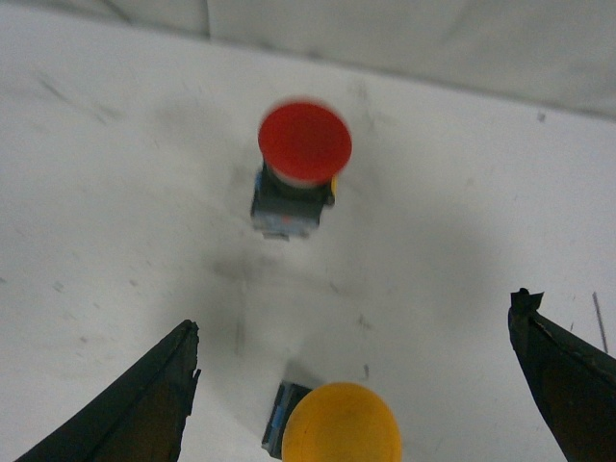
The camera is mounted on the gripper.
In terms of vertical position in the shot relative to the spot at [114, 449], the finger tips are further up.
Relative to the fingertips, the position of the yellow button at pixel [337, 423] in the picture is lower.
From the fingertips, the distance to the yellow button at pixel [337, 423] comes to 1.5 in.
